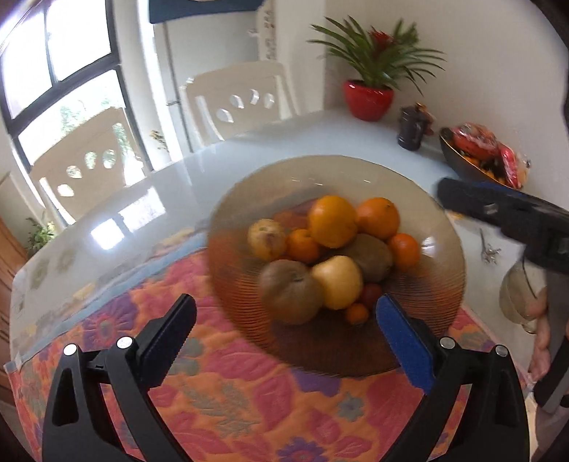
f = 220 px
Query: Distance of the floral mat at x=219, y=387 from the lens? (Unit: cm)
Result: 17.5
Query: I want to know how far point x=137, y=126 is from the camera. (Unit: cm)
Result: 129.4
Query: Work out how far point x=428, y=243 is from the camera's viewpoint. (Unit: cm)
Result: 23.8
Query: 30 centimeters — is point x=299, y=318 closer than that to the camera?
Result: yes
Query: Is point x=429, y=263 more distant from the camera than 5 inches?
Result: yes
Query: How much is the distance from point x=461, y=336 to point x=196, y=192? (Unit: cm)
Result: 46.5
